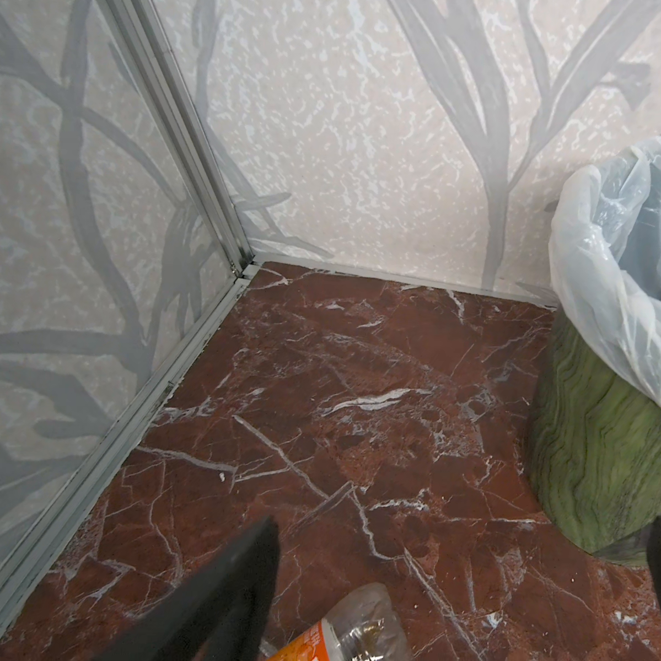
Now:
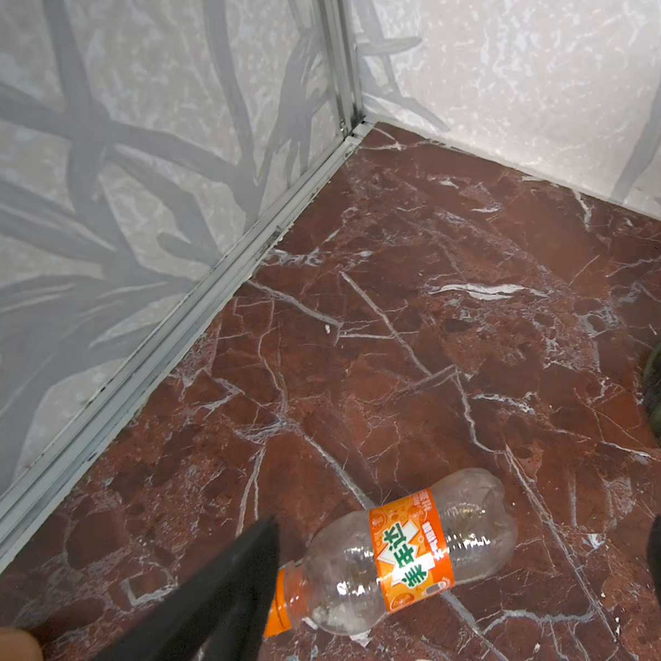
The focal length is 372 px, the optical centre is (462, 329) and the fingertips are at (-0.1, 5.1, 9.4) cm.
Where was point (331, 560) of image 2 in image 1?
out of view
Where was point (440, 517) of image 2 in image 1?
[333, 647]
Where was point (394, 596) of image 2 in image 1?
out of view
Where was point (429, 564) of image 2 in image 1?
out of view
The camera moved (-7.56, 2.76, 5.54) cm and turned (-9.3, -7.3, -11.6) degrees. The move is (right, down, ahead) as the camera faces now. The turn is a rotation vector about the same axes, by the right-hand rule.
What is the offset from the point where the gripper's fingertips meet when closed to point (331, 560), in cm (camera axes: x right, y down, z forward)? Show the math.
Match in image 1: out of view, so can't triangulate
Depth by eye ~ 22.2 cm
Right of the camera ~ -7.8 cm
Down from the camera ~ 12.9 cm
From the fingertips = (right, down, depth) - fingertips = (-7.8, 12.9, 22.2) - (-0.1, 5.1, 9.4) = (-7.7, 7.8, 12.8) cm
Between the fingers? no
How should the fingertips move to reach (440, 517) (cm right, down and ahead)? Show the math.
Match in image 1: (333, 647)
Lens distortion: small
With the camera's turn undone = (333, 647) rotated by (9.3, 7.3, 11.6) degrees = (348, 523)
Shift in x = 348 - 440 = -92 px
Pixels from centre = 348 - 462 = -114 px
Depth = (focal length * move right - pixels from centre * move ahead) / shift = (372 * (-7.56) - (-114) * 5.54) / (-92) = (-2812.32 - (-631.56)) / (-92) = -2180.76 / (-92) = 23.7 cm
Right of the camera ~ -1.4 cm
Down from the camera ~ 11.3 cm
From the fingertips = (right, down, depth) - fingertips = (-1.4, 11.3, 23.7) - (-0.1, 5.1, 9.4) = (-1.3, 6.2, 14.3) cm
Between the fingers? no
